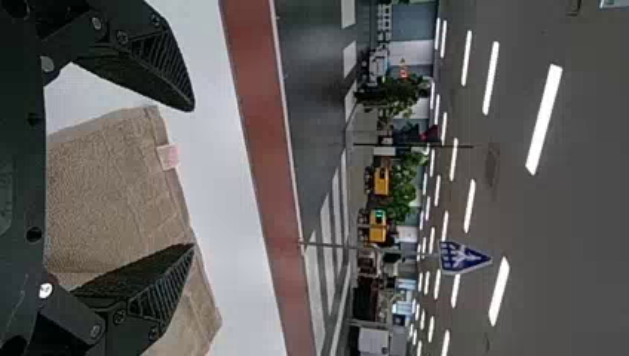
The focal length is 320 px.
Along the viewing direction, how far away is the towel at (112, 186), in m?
Looks like 0.281 metres.

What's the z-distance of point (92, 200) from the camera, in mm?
Maybe 265 millimetres.

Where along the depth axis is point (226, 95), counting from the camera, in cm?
Approximately 47.3 centimetres.

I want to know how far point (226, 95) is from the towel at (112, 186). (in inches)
Somewhere around 9.3 inches.

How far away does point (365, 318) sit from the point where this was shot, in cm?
Around 866.5 centimetres.

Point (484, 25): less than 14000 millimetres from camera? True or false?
True

